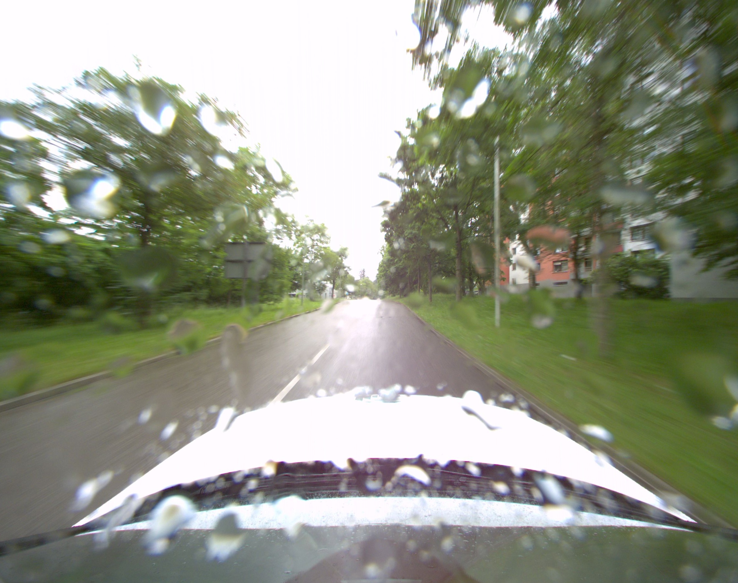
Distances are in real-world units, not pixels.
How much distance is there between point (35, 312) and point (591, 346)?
26123mm

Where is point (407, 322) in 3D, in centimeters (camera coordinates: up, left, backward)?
(-157, -162, -1358)

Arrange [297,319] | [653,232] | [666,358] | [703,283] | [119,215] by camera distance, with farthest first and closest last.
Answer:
[703,283]
[297,319]
[119,215]
[653,232]
[666,358]

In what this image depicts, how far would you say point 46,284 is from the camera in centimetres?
1733

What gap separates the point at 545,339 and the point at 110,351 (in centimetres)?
986

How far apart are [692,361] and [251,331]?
1138 centimetres

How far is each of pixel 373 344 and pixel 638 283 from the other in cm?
2405

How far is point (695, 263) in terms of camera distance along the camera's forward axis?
17669mm

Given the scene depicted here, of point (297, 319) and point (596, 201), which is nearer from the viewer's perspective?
point (596, 201)

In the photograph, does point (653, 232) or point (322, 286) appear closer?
point (653, 232)

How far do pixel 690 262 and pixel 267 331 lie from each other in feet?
84.6

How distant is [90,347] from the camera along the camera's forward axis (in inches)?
248

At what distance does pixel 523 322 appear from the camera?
9.81 metres

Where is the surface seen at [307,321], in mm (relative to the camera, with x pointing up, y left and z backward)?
(-1593, 3364, -14047)

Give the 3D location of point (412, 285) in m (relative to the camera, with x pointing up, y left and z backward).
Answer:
(0.80, -6.31, -45.52)

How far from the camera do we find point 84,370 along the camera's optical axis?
4945 mm

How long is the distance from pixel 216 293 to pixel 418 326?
29987mm

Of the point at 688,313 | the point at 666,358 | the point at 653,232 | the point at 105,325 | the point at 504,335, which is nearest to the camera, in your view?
the point at 666,358

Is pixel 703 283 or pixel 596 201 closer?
pixel 596 201

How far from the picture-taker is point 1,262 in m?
12.4

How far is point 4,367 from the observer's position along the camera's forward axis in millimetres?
4644

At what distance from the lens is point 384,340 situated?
8218 millimetres

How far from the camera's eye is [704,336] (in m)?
5.81
